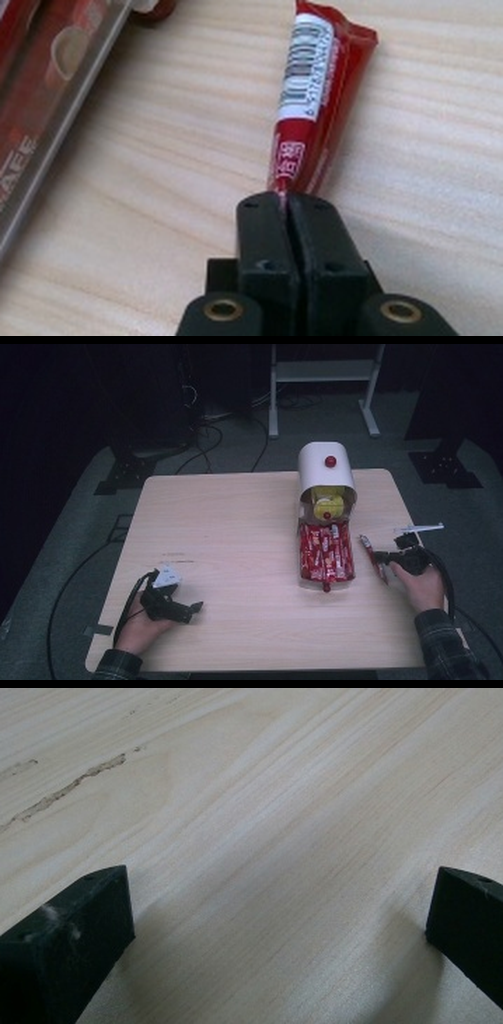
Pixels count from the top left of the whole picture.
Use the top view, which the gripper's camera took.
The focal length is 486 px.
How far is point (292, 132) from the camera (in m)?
0.107
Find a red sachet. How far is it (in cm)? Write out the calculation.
Pixel: (315, 97)
Endpoints: (282, 93), (350, 104)
Apparent size = √((350 − 282)² + (104 − 93)²) = 69 px
Physical size ≈ 1.7 cm
Depth = focal length × physical size ÷ apparent size = 486 × 1.7 ÷ 69 = 12.0 cm
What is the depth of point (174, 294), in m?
0.129
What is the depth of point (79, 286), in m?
0.136
